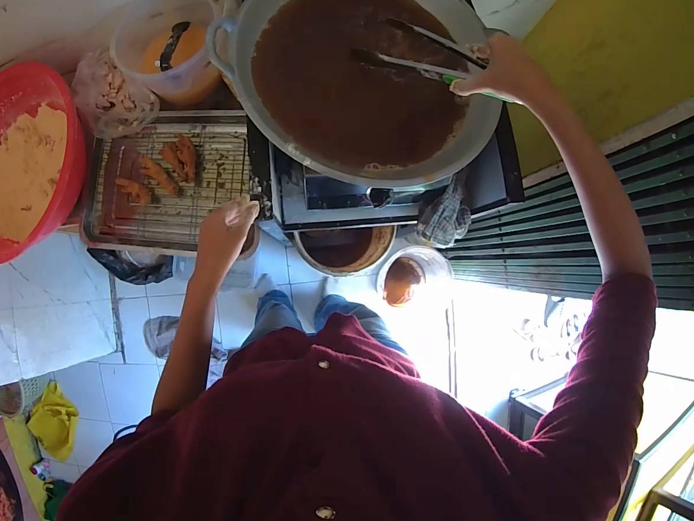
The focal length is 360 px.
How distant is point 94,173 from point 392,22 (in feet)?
2.163

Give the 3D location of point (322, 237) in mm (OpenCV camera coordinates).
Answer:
(-96, -88, 1417)

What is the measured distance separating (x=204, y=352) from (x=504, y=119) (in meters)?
0.587

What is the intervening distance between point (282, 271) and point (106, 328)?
0.754 metres

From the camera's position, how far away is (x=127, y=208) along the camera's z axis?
25.45 inches

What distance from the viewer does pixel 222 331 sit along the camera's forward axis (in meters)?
1.321

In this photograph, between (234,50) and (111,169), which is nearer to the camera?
(234,50)

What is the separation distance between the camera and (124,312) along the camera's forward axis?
1.292 meters

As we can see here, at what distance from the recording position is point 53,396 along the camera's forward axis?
1.199 metres

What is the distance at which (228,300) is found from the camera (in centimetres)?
133.6

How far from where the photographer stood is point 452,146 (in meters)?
0.518

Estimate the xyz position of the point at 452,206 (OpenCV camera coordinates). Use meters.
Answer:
(0.209, -0.099, 0.685)

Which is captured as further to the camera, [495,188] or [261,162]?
[495,188]

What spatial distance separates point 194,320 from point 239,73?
1.133 feet

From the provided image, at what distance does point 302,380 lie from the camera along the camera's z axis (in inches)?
10.96

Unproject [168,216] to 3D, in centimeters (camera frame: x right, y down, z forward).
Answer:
(-35.0, -8.2, 65.3)

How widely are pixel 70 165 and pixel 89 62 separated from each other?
255 mm

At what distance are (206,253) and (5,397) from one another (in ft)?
5.300

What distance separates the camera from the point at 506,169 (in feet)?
1.815

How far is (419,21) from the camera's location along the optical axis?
525mm

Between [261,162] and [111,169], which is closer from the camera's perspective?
[261,162]
